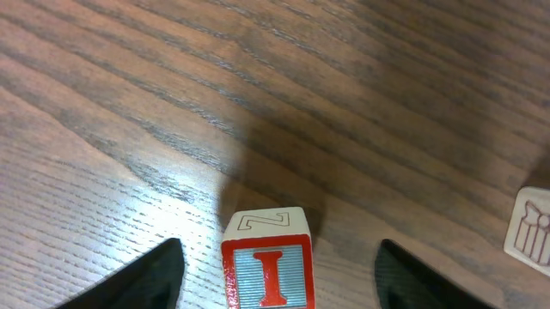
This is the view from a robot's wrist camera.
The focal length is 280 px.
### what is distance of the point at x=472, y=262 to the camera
12.3 centimetres

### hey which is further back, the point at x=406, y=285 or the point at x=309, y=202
the point at x=309, y=202

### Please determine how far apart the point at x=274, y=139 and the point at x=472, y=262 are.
10.3 centimetres

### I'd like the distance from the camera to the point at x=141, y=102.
11.5 centimetres

